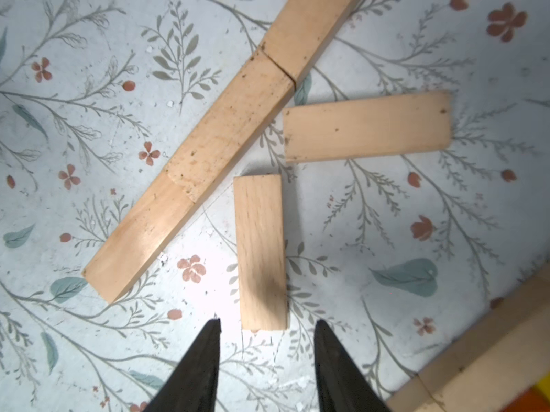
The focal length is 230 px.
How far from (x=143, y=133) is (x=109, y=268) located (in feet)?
0.24

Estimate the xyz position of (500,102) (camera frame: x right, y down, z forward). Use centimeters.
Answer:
(11.1, -4.8, 11.7)

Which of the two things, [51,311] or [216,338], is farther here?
[51,311]

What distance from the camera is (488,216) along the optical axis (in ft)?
0.40

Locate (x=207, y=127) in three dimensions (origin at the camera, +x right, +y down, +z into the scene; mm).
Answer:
(-34, -37, 116)

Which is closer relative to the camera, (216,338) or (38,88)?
(216,338)

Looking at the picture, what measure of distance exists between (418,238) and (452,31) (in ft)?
0.32

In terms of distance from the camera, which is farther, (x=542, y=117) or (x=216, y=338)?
(x=542, y=117)

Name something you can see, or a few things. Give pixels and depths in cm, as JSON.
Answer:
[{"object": "short plank", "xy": [259, 250], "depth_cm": 11.9}]

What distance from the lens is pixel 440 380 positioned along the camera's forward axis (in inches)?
4.67

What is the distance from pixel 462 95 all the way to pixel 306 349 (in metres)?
0.15

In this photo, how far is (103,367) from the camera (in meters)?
0.15

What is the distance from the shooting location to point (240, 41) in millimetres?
126

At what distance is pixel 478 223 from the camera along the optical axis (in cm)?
12.2

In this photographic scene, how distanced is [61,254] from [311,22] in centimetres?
19.4

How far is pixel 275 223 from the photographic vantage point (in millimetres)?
118

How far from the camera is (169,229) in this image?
0.404ft

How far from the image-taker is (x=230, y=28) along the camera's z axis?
0.12 metres
